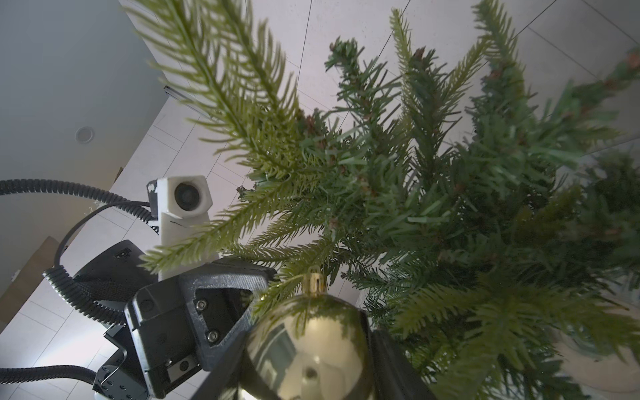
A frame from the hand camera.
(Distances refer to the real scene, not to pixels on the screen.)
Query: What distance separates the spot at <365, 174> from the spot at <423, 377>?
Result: 10.3 cm
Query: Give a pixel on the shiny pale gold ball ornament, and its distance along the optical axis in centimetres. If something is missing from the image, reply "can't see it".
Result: <305, 346>, 7.1 cm
